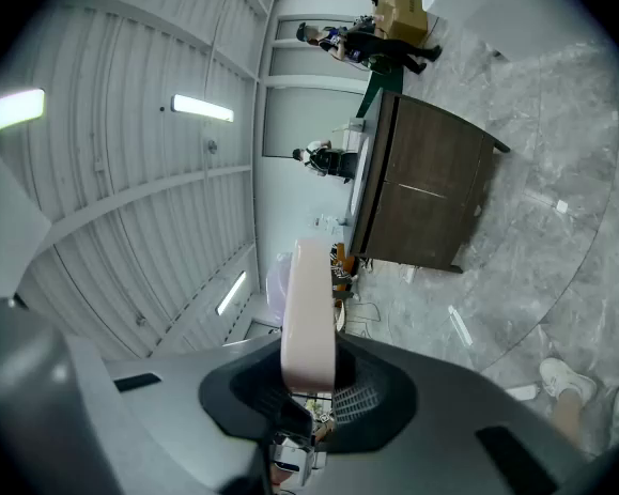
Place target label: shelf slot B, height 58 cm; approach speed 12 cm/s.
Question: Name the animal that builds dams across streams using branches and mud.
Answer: The beaver

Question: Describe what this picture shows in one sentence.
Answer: A sideways wide-angle view from a gripper shows a large indoor space with a white ribbed ceiling, bright strip lights, a dark wooden cabinet on a grey floor and people in the background.

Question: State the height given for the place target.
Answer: The height given for the place target is 58 cm.

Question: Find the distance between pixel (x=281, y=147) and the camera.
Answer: 3.30 m

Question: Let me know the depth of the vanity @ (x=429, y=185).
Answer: 0.63 m

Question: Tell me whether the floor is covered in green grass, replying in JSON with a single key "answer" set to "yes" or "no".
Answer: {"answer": "no"}

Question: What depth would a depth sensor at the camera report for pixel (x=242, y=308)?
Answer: 4.54 m

